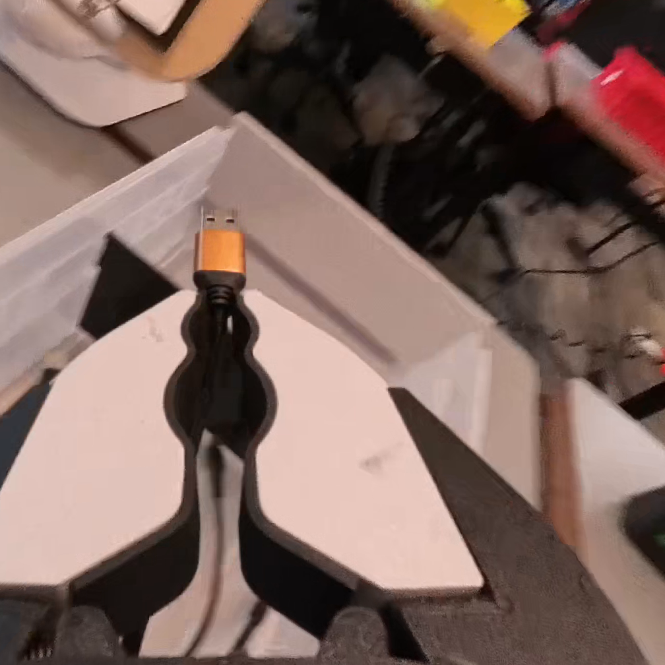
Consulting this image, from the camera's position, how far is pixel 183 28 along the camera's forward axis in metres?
0.321

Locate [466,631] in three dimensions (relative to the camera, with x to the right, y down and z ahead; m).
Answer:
(0.014, 0.033, 0.064)

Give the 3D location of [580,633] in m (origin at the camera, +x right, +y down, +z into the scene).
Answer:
(0.026, 0.034, 0.067)

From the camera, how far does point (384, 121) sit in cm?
263.1

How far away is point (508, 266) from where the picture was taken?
265.8 cm

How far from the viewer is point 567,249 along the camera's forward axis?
3430mm

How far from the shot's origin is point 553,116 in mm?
1606

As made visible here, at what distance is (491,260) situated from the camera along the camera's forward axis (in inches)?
104.39

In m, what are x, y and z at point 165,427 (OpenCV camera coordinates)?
(-0.027, 0.015, 0.082)

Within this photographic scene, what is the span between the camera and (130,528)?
0.066 m

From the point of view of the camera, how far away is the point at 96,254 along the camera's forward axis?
244mm

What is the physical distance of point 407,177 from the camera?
6.791 feet
